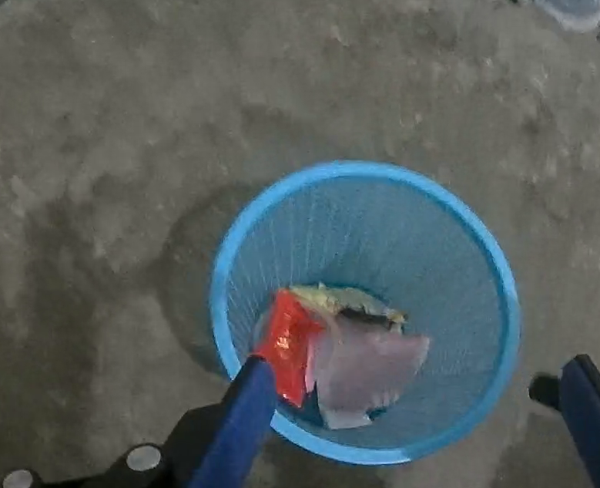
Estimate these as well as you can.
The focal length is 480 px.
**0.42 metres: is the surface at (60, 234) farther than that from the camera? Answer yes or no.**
yes

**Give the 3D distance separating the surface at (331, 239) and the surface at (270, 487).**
0.286 metres

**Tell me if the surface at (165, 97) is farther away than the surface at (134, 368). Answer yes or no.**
yes

